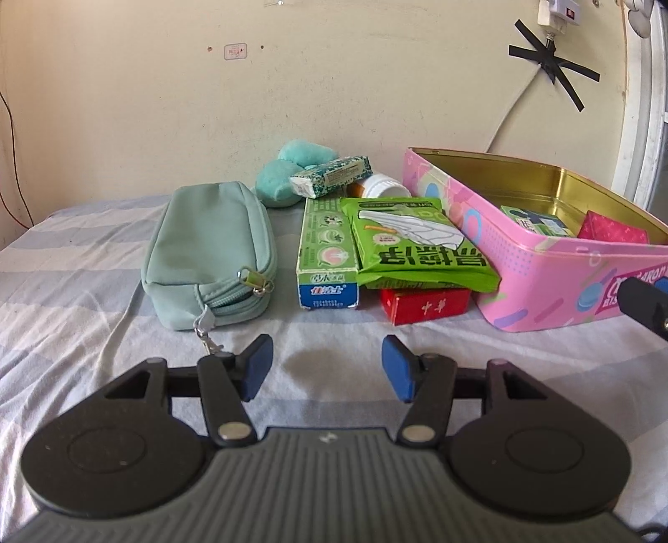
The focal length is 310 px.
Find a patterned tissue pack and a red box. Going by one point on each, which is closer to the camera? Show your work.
Patterned tissue pack: pixel (334, 173), depth ≈ 30.2 cm
Red box: pixel (425, 307), depth ≈ 19.1 cm
Comparison: 19.1 < 30.2
Answer: red box
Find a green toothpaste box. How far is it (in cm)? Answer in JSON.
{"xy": [328, 255], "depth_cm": 21.1}
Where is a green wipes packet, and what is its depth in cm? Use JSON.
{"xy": [413, 242], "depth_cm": 18.7}
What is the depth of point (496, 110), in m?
0.395
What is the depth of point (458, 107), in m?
0.397
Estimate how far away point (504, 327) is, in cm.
18.2
